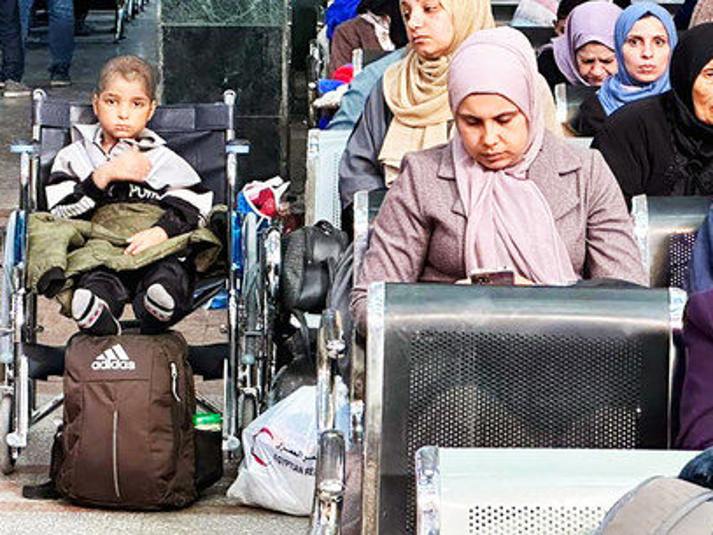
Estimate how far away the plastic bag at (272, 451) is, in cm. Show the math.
Edge pixels: (304, 385), (282, 513)
Actual size ≈ 34.0 cm
Apparent size = √((304 - 282)² + (513 - 385)²) = 130 px
Focal length ≈ 2130 px
Depth = focal length × actual size / apparent size = 2130 × 34.0 / 130 = 557.1 cm
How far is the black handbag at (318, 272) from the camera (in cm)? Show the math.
Edge pixels: (324, 221), (291, 311)
Actual size ≈ 24.3 cm
Apparent size = √((324 - 291)² + (311 - 221)²) = 96 px
Depth = focal length × actual size / apparent size = 2130 × 24.3 / 96 = 539.2 cm
